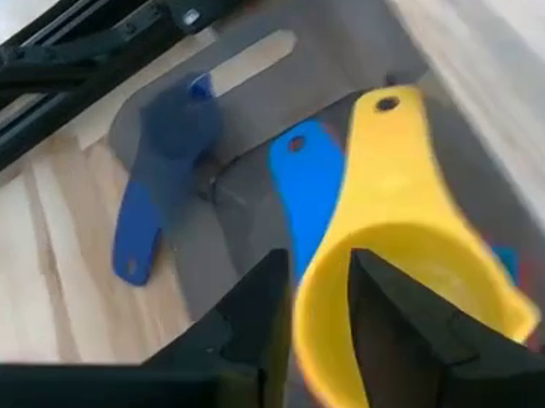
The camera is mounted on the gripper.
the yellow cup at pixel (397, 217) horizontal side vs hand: Right
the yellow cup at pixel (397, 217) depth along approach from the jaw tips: 6.5 cm
